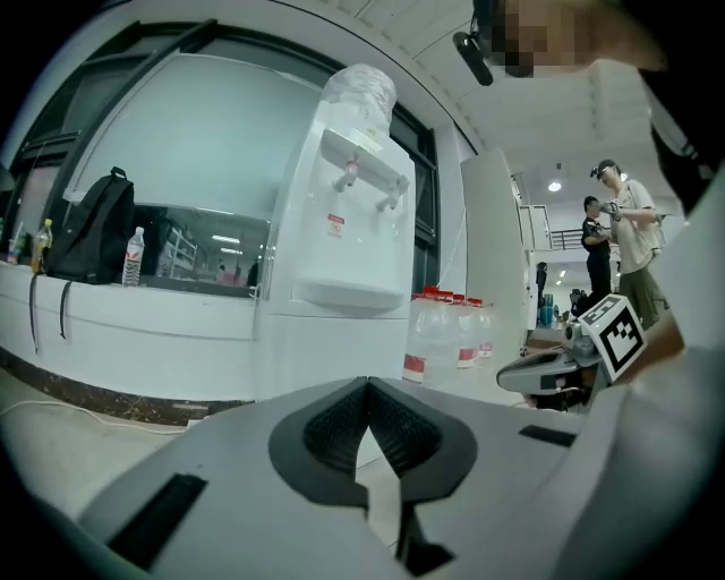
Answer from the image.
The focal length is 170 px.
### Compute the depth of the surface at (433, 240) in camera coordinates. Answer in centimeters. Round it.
Roughly 147 centimeters.

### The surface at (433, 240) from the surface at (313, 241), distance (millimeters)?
Roughly 1439 millimeters.

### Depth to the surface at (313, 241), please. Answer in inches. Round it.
Roughly 11 inches.

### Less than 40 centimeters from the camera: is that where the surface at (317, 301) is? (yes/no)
Yes.

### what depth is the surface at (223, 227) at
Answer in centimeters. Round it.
Roughly 65 centimeters.

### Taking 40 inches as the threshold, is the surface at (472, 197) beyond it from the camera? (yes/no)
Yes.

